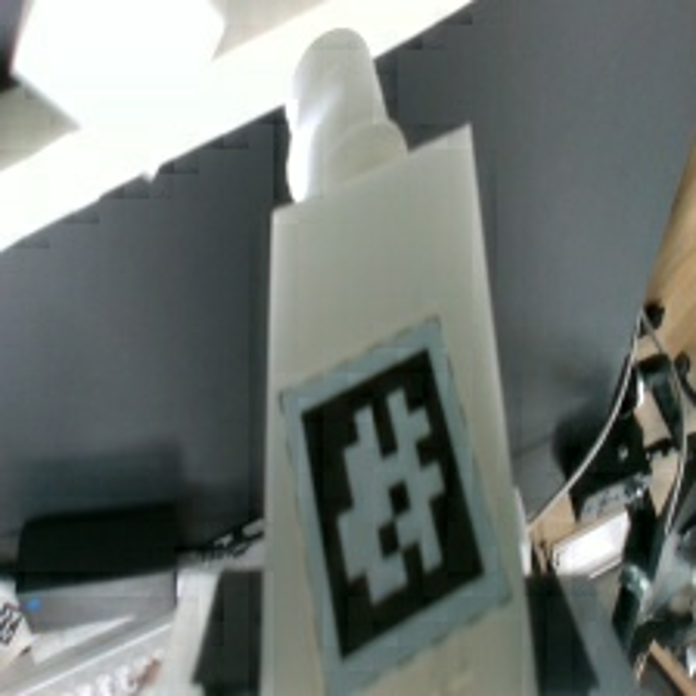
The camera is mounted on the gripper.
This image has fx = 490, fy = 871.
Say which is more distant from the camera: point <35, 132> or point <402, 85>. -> point <402, 85>
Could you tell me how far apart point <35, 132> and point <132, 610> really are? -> 10.9 inches
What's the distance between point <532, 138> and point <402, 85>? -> 3.6 inches
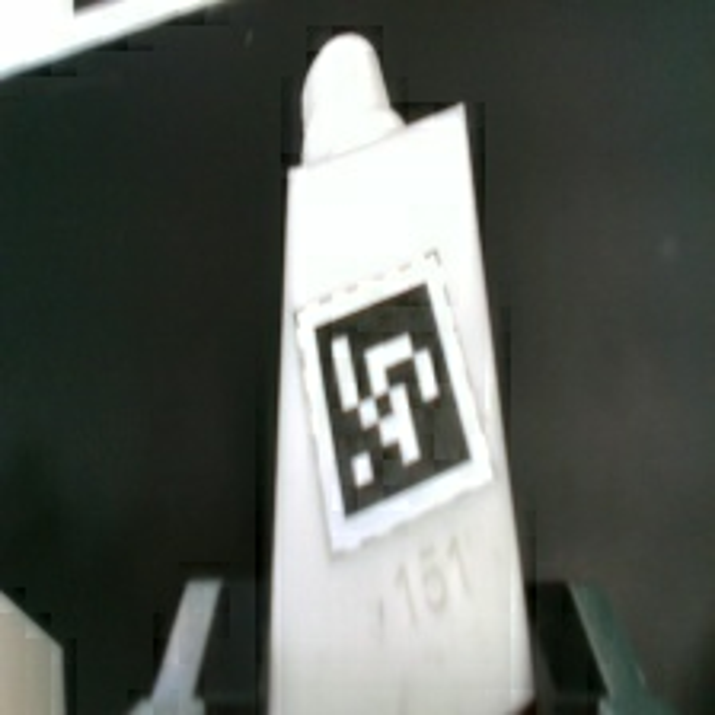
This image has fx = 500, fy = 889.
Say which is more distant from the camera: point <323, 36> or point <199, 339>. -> point <323, 36>
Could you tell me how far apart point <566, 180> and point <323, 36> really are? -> 3.8 inches
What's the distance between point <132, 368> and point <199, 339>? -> 0.8 inches
